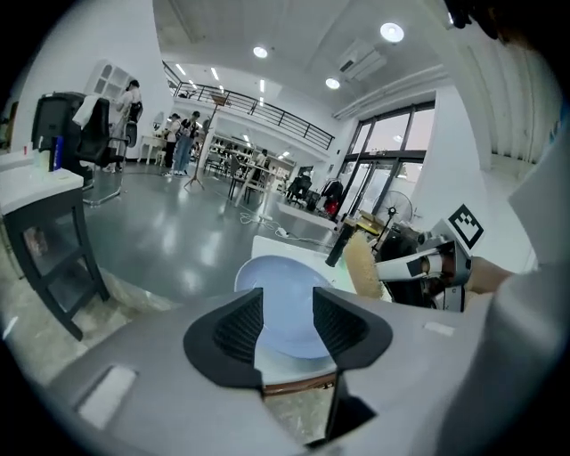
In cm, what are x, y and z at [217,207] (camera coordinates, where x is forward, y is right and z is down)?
(183.1, -101.2, -24.9)

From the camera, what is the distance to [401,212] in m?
2.271

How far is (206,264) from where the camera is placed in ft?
2.935

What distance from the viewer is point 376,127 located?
3406 millimetres

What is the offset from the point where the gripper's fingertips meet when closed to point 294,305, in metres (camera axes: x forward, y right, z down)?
(0.162, 0.008, 0.124)

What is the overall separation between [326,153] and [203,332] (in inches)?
238.17

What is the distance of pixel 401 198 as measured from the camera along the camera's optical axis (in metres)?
2.375

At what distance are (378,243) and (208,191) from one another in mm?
3453

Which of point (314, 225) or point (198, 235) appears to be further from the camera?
point (314, 225)

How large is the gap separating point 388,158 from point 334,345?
14.121 feet

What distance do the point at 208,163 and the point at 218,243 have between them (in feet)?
13.569

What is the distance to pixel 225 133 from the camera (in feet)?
14.594

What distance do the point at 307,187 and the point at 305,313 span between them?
4.340m

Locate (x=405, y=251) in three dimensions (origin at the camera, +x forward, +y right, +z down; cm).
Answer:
(141.8, 155.5, 35.1)

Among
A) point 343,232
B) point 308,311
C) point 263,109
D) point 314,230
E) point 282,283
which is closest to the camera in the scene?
point 308,311

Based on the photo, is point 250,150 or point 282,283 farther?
point 250,150

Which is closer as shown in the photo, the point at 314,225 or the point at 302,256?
the point at 302,256

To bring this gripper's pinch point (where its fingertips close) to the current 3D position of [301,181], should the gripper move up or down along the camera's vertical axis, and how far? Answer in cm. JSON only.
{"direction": "up", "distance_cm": 149.2}

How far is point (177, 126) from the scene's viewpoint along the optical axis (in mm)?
2240

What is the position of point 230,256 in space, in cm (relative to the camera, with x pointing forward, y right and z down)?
(109.4, -49.0, 26.8)

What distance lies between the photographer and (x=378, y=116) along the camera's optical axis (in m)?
3.281

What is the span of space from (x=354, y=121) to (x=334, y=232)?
14.995 feet

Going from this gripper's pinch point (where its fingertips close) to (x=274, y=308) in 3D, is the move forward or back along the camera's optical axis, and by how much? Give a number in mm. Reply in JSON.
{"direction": "forward", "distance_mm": 137}

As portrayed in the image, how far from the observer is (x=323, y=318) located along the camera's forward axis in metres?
0.078

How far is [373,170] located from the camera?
3379mm

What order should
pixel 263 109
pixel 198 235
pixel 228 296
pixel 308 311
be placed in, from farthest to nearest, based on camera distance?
1. pixel 263 109
2. pixel 198 235
3. pixel 308 311
4. pixel 228 296

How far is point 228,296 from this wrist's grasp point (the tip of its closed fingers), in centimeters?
5.7
